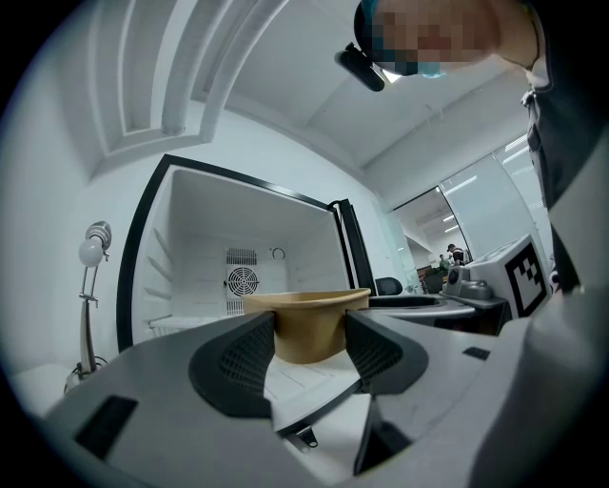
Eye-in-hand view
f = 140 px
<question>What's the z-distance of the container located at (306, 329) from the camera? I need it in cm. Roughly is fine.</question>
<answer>Its depth is about 9cm.</answer>
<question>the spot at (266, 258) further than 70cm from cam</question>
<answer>no</answer>
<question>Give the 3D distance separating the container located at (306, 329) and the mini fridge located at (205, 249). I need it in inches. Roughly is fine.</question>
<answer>Estimated: 15in.</answer>
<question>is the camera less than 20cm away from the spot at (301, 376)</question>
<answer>no</answer>
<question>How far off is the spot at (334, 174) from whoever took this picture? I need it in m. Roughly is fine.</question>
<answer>Its depth is about 1.47m.</answer>
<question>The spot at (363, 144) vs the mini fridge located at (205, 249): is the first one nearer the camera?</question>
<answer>no</answer>
